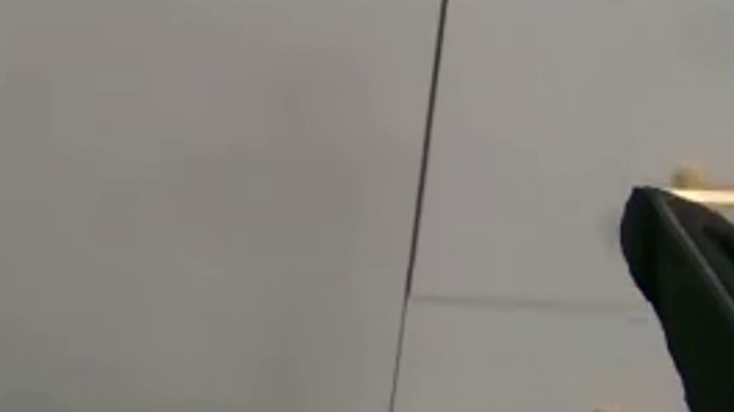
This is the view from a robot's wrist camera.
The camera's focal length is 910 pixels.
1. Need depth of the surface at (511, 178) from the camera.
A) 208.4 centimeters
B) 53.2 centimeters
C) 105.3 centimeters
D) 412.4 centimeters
B
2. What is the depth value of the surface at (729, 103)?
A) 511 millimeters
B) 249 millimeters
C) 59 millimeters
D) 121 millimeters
A
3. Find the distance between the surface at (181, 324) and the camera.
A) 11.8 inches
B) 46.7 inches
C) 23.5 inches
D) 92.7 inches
C
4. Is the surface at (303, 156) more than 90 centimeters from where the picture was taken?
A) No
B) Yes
A
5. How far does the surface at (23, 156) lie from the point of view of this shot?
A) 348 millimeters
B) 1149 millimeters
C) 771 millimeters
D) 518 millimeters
D
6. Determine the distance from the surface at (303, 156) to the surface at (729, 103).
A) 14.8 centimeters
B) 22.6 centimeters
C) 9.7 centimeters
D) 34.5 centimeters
B
